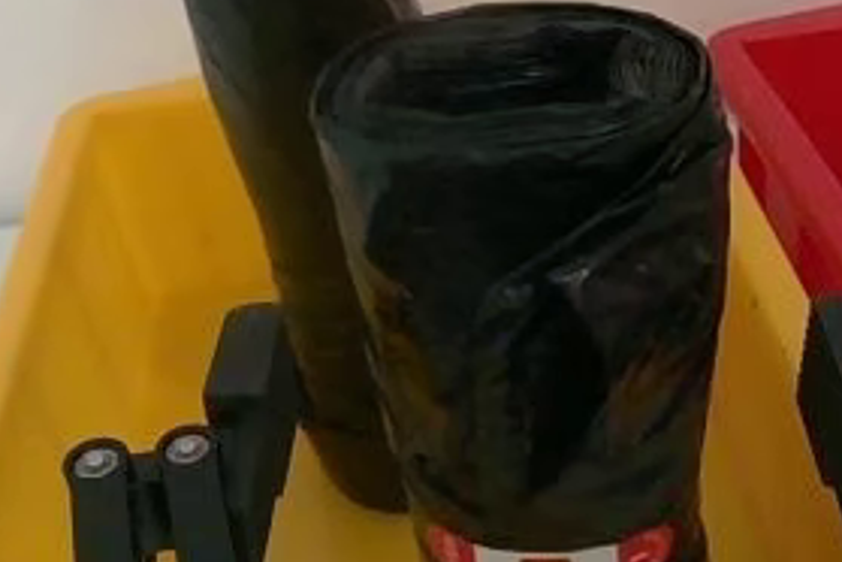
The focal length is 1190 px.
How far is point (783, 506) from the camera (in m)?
0.270
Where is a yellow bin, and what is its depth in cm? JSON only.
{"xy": [1, 475], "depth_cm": 25.0}
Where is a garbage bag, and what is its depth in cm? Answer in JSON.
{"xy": [532, 237], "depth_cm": 13.4}
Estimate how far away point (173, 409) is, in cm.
36.1
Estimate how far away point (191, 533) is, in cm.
12.6
